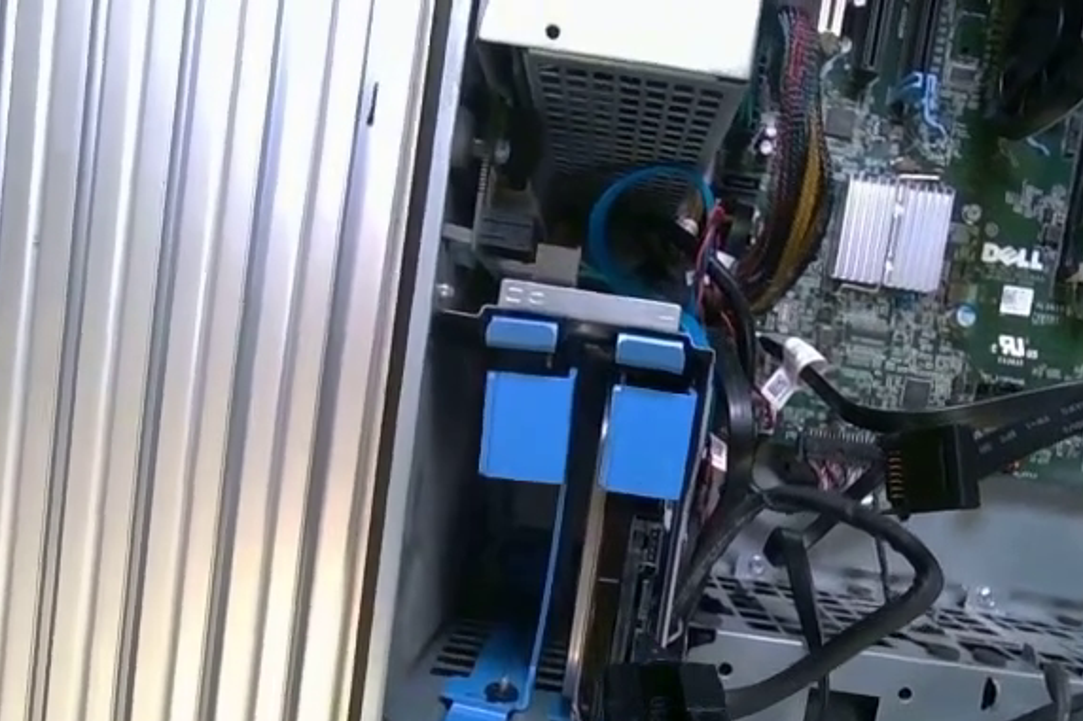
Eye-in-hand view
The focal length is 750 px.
### Would a person facing the camera need to reach to their right to get the black connector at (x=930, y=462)?
no

### If the motherboard at (x=1053, y=288) were pushed to the right in the image, would it end up nearer the photo's centre?
no

### If x were measured leftward from the right edge, which of the black connector and the image centre would have the higher x, the object or the centre?
the centre

### Nudging the motherboard at (x=1053, y=288) so it sits further from the image's vertical centre line means moving it which way, right or left?
right

